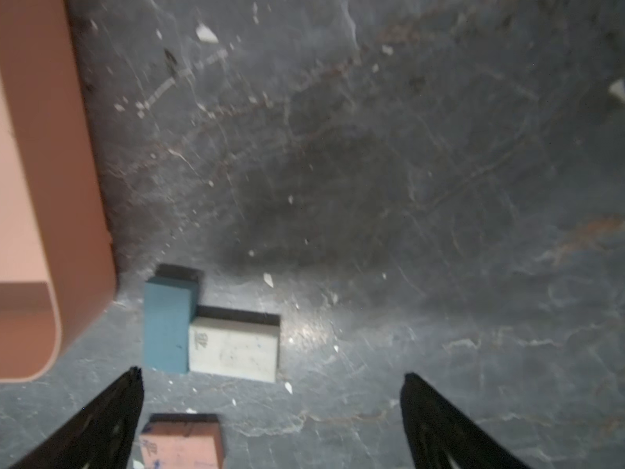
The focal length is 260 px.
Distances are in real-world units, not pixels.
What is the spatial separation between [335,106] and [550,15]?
8.4 centimetres

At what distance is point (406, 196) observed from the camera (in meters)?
0.125

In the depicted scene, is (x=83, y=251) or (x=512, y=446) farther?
(x=512, y=446)

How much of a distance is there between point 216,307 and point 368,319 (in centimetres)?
7.7

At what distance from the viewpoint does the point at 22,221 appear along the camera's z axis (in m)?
0.119

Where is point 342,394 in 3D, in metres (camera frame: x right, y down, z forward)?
(0.015, 0.079, 0.143)

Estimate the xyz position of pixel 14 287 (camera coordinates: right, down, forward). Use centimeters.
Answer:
(-16.8, 2.8, 12.5)

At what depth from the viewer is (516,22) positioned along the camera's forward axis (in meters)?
0.114

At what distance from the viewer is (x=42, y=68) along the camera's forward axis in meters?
0.086

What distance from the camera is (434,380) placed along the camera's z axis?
0.465 feet

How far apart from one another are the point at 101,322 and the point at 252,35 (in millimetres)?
158

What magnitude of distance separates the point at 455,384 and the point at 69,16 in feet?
0.804

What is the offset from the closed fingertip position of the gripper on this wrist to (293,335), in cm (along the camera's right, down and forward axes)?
(0.2, -0.2, 4.1)

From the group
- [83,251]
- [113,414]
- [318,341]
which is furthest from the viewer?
[318,341]

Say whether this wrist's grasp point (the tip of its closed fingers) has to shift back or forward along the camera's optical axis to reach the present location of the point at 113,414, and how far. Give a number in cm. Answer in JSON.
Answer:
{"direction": "back", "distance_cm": 2.4}

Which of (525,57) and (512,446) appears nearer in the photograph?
(525,57)

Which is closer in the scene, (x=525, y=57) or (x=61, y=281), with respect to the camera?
(x=61, y=281)

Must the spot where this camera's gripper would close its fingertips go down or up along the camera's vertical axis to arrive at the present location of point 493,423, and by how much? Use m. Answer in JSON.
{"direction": "down", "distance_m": 0.038}

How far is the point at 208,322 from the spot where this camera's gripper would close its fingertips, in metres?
0.054

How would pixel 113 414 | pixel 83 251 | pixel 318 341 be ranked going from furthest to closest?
pixel 318 341
pixel 83 251
pixel 113 414

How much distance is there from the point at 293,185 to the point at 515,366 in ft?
0.440

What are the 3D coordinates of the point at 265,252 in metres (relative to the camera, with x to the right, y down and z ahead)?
(-0.024, 0.008, 0.128)

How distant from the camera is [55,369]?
137mm

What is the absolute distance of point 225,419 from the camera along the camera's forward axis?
14.5 cm

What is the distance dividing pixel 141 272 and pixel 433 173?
0.148 m

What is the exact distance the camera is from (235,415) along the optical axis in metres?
0.145

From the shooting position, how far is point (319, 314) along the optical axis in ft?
0.439
